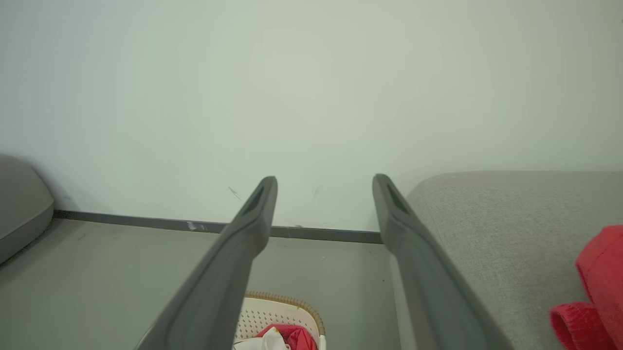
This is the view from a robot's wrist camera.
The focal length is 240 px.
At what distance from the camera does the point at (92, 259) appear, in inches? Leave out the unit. 29.5
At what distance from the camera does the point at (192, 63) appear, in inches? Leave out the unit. 21.3
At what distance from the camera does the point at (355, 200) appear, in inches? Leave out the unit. 25.8
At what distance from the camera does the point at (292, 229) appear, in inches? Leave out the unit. 29.6
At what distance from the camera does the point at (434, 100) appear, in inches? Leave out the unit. 19.1
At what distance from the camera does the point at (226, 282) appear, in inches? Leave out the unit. 2.6
